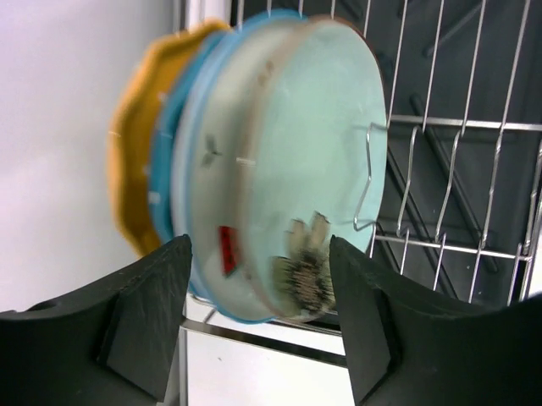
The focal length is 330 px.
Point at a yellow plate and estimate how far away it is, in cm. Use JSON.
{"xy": [168, 54], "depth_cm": 18.3}
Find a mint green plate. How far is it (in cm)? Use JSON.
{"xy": [303, 165], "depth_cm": 21.0}
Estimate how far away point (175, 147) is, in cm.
16.0
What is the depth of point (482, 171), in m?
0.280
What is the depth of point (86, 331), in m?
0.067
